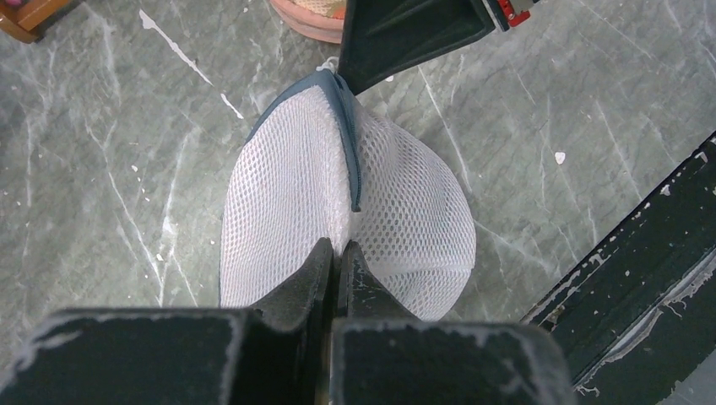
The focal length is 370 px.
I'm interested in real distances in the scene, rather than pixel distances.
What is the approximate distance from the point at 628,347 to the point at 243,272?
11.89 inches

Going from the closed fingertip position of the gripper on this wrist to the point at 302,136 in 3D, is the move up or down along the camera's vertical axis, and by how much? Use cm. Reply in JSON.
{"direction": "up", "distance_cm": 5.1}

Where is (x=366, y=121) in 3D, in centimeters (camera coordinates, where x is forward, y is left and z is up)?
(17.9, -0.4, 4.1)

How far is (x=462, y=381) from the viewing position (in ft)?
0.100

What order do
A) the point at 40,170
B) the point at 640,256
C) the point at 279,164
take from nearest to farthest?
the point at 279,164 < the point at 640,256 < the point at 40,170

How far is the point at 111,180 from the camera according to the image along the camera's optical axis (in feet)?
1.054

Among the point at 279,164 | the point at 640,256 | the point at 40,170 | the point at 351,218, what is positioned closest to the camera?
the point at 351,218

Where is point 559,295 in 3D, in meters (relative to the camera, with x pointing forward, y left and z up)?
(0.297, -0.166, -0.075)

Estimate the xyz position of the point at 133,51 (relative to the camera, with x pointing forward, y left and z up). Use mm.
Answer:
(329, 203, 140)

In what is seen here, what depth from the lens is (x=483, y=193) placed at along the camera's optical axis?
0.306 metres

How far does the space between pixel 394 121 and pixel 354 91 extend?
0.420 ft

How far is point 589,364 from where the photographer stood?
11.37 inches

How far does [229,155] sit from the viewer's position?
31.8 centimetres

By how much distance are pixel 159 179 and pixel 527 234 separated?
12.61 inches

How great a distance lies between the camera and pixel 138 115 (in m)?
0.324

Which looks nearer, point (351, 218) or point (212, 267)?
point (351, 218)

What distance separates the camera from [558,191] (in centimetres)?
30.4

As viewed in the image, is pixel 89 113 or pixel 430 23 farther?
pixel 89 113

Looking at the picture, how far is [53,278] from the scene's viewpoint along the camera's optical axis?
12.50 inches

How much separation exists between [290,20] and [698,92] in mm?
349

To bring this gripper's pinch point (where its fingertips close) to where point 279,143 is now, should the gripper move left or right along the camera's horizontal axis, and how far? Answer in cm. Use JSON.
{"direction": "left", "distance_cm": 3.3}

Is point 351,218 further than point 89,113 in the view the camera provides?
No

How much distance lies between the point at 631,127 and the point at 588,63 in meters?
0.065

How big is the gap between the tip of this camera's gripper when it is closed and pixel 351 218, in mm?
13

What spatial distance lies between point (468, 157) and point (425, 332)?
294 millimetres

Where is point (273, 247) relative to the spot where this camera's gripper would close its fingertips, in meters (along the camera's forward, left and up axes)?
(0.027, 0.034, -0.003)

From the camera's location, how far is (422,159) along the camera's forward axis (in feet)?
0.655
